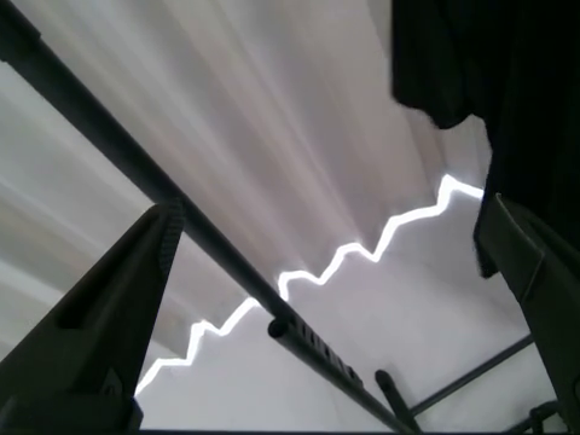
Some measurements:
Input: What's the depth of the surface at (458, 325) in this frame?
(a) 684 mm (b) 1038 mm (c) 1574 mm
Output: (b) 1038 mm
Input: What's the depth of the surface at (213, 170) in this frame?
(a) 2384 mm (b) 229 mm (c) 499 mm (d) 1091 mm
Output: (d) 1091 mm
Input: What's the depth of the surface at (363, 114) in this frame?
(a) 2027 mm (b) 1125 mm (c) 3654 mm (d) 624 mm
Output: (b) 1125 mm
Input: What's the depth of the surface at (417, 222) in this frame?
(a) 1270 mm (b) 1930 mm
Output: (a) 1270 mm
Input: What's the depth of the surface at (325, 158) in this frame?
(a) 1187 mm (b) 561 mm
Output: (a) 1187 mm
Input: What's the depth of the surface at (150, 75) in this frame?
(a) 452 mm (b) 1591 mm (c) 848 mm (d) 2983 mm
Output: (c) 848 mm
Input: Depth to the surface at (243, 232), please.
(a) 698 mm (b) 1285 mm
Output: (b) 1285 mm
